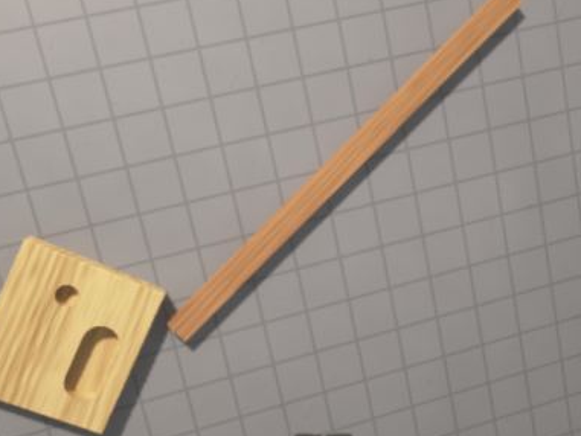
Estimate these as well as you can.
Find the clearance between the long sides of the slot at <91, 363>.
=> 1.8 cm
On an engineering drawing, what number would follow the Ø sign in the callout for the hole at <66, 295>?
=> 1.1 cm
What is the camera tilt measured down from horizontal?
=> 76°
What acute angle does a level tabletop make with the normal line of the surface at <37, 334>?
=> 90°
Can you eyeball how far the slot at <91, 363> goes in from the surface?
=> 0.8 cm
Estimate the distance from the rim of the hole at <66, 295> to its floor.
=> 0.7 cm
